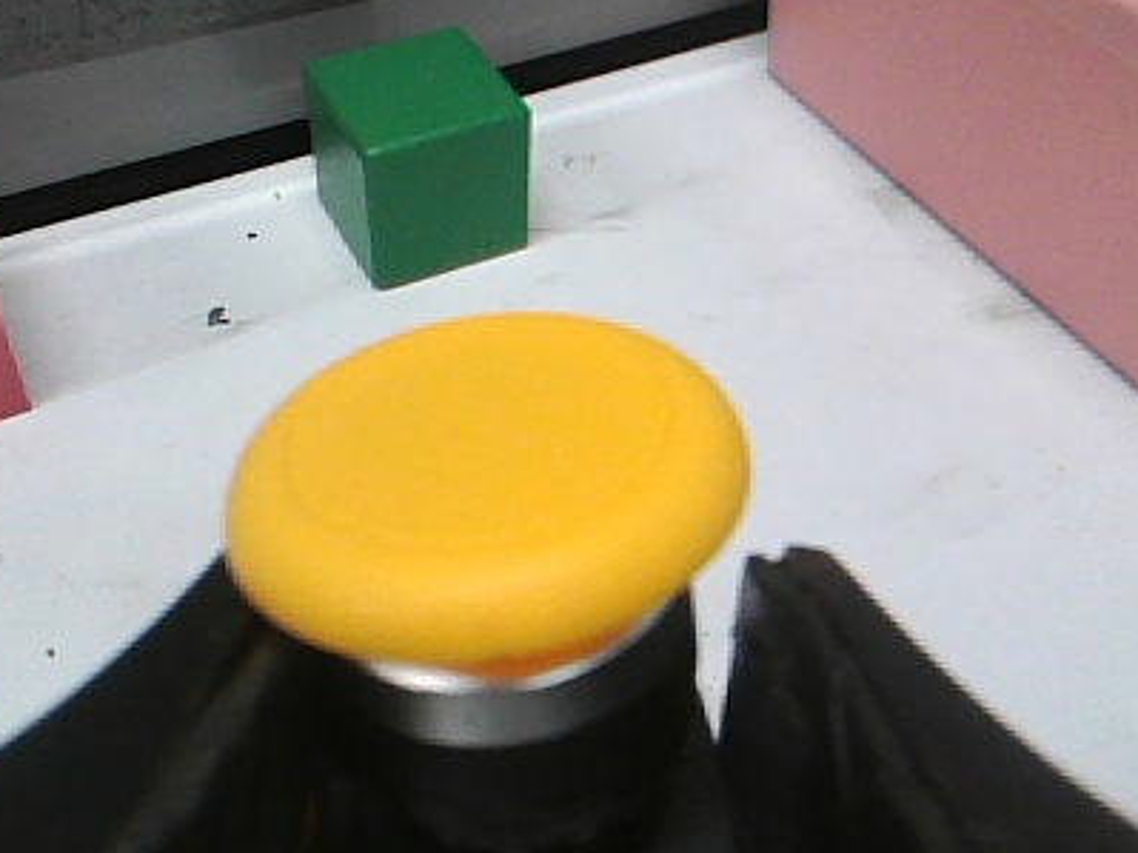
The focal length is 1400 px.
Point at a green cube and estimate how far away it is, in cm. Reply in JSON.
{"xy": [420, 129], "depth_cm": 37.0}
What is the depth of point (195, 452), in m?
0.350
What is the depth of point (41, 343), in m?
0.377
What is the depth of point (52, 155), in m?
0.401
